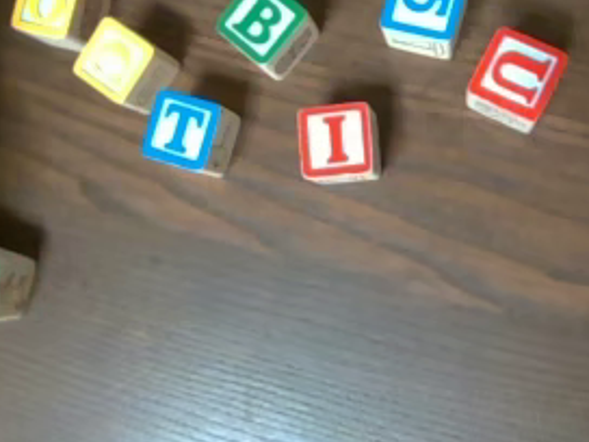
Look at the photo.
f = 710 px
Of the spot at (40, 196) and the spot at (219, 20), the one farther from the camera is the spot at (40, 196).
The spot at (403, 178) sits 312 mm from the camera.
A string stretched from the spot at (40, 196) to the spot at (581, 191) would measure 256 mm.
